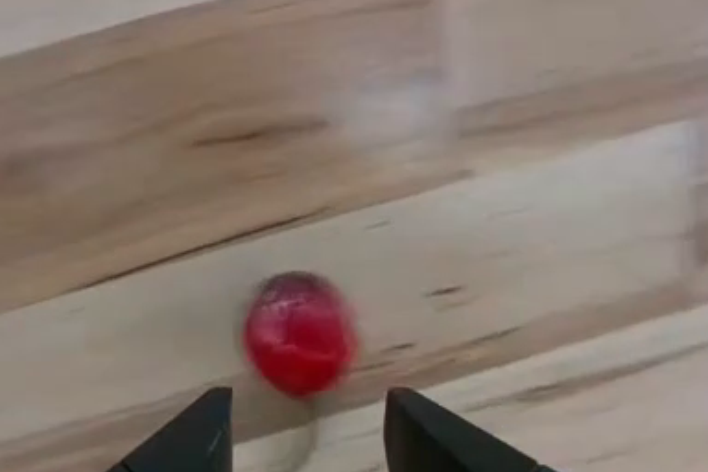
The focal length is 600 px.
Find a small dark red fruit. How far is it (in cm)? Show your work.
Pixel: (301, 330)
Opposite edges: (275, 385), (328, 280)
Apparent span = sqrt((328 - 275)^2 + (385 - 280)^2) = 118 px
Real span ≈ 2.3 cm
Depth = focal length * real span / apparent span = 600 * 2.3 / 118 = 11.7 cm
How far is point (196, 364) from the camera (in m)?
0.129
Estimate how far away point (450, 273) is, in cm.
13.0
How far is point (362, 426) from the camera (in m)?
0.140
